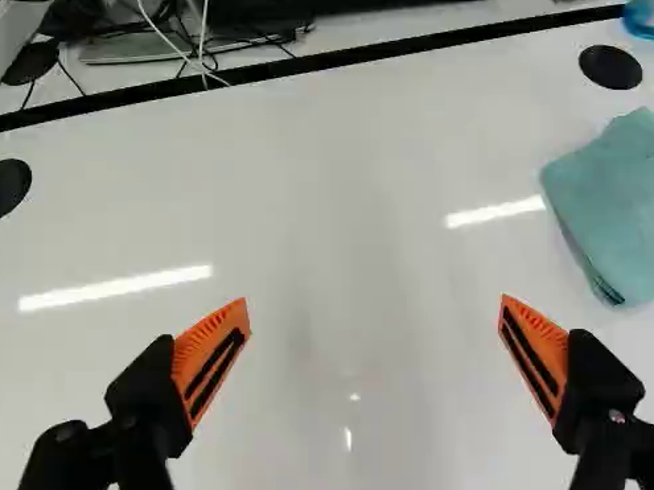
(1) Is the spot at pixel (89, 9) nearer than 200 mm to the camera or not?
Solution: no
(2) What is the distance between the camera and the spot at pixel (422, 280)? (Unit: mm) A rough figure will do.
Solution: around 319 mm
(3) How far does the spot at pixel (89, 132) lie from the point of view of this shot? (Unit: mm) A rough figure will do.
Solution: around 445 mm
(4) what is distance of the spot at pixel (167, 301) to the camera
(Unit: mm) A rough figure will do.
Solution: around 348 mm
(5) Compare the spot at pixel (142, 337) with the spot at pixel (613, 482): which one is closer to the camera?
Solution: the spot at pixel (613, 482)
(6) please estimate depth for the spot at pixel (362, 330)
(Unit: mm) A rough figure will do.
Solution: around 310 mm
